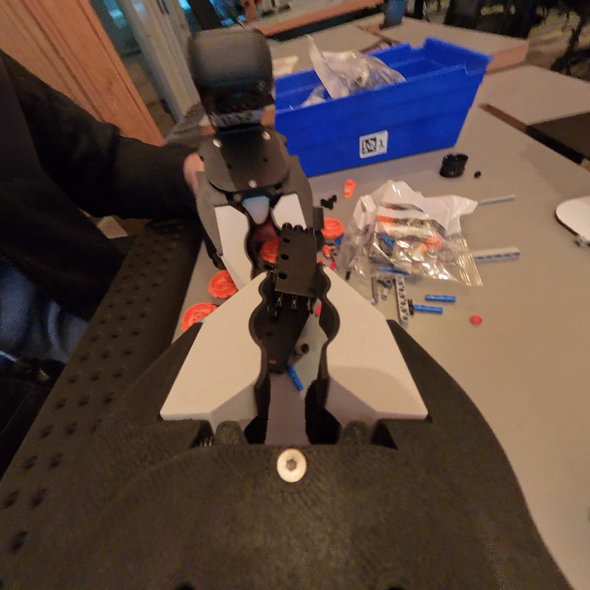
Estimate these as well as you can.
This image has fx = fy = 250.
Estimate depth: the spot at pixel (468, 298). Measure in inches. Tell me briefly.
The camera is separated from the spot at pixel (468, 298) by 8.9 inches.

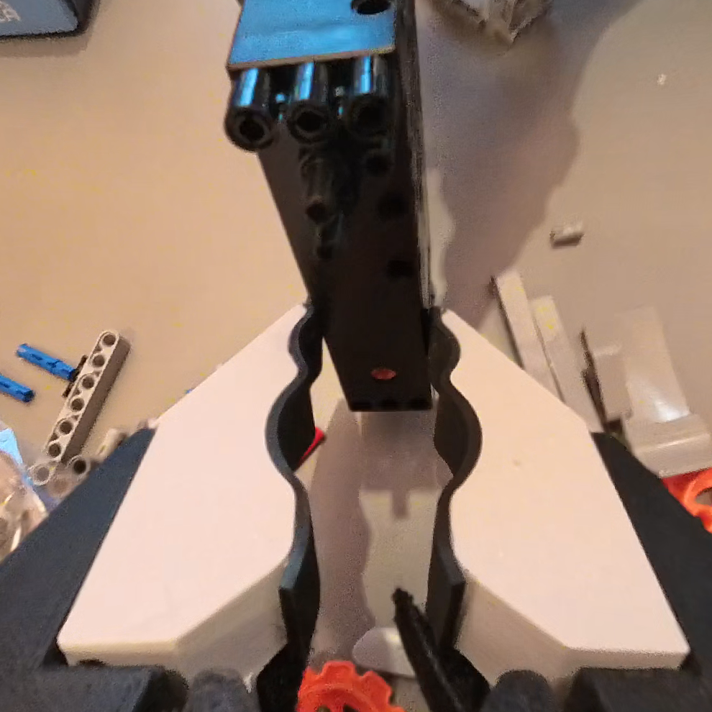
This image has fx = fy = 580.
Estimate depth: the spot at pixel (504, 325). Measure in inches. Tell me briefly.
The camera is separated from the spot at pixel (504, 325) by 7.7 inches.

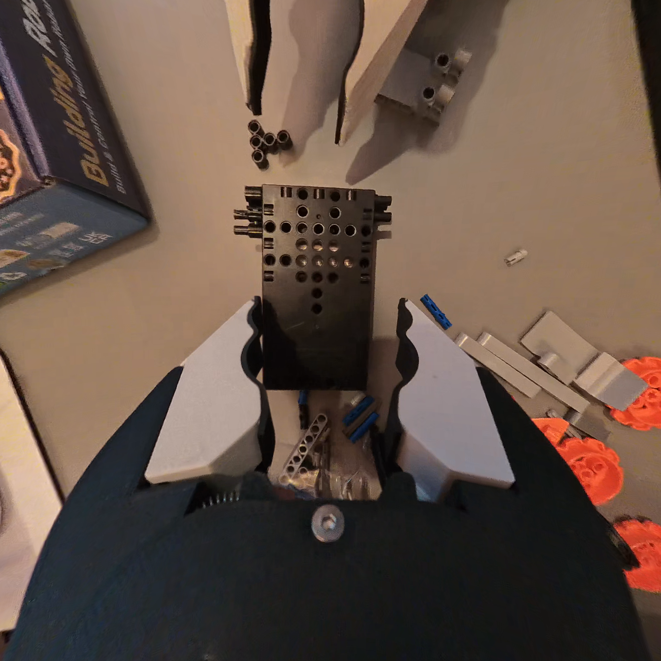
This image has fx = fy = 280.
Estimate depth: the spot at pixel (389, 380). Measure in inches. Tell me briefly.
The camera is separated from the spot at pixel (389, 380) by 6.8 inches.

